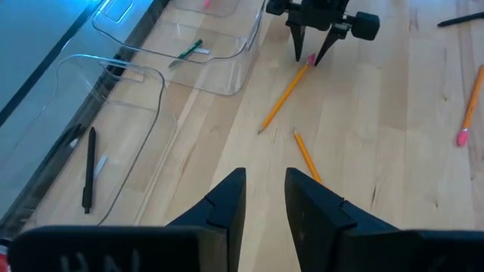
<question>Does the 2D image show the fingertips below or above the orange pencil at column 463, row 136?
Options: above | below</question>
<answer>below</answer>
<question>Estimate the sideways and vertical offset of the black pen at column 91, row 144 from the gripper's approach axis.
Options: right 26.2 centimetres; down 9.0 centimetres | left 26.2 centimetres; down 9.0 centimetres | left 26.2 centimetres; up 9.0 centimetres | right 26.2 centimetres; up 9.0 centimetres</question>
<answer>left 26.2 centimetres; down 9.0 centimetres</answer>
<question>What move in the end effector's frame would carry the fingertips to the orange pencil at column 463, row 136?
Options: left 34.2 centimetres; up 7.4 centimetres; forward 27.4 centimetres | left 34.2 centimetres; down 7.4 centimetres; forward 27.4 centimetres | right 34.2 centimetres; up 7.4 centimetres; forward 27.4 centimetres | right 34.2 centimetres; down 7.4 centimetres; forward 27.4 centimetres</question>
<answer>right 34.2 centimetres; down 7.4 centimetres; forward 27.4 centimetres</answer>
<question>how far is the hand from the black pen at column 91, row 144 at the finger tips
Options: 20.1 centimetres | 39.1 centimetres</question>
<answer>39.1 centimetres</answer>
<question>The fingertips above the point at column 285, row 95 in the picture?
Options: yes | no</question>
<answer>no</answer>
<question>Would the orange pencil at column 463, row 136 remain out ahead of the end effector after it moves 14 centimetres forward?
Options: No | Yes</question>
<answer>Yes</answer>
